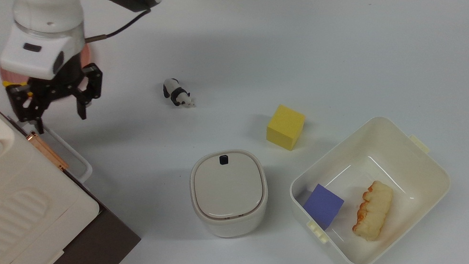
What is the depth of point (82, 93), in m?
0.702
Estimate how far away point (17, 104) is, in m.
0.634
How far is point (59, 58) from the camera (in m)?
0.560
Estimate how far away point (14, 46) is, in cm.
54.5
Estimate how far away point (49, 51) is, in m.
0.555
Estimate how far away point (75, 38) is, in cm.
58.5
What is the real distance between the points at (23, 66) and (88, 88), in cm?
19.6
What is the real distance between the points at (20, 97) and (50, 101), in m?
0.045
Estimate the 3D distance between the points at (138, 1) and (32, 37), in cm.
14.5
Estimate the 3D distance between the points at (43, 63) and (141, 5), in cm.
15.3
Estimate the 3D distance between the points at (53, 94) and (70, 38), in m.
0.127
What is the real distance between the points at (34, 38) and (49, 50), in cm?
2.4
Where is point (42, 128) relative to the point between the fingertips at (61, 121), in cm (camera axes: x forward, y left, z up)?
-3.4, 1.5, -1.3
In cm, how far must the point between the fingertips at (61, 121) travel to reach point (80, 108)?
4.0
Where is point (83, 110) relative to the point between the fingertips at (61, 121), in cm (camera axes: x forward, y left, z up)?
0.2, -3.8, 2.0
